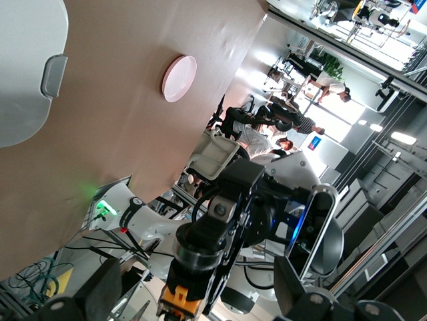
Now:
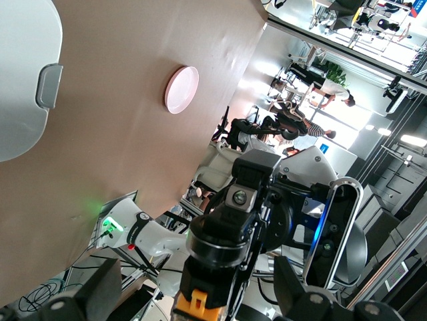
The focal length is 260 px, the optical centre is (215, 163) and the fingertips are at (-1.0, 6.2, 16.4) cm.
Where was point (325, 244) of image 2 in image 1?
[301, 242]
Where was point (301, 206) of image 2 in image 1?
[285, 206]
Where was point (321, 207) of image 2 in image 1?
[302, 209]
